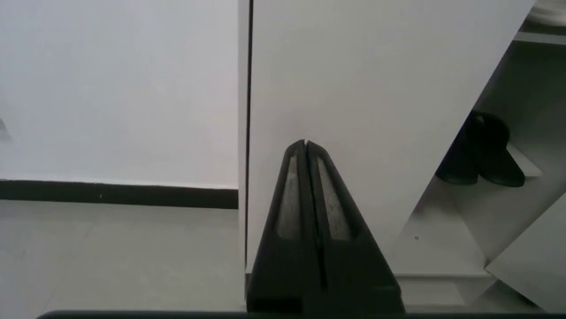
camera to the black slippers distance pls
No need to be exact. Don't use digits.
Four hundred thirty-five millimetres
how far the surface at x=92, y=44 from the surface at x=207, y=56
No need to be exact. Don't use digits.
One hundred eighty-six millimetres
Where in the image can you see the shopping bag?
No shopping bag visible
